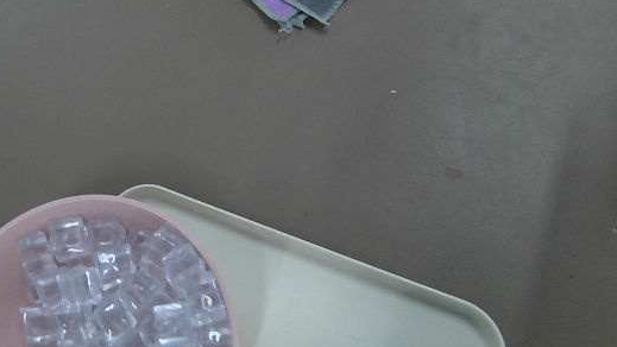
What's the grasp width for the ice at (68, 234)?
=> 2.7 cm
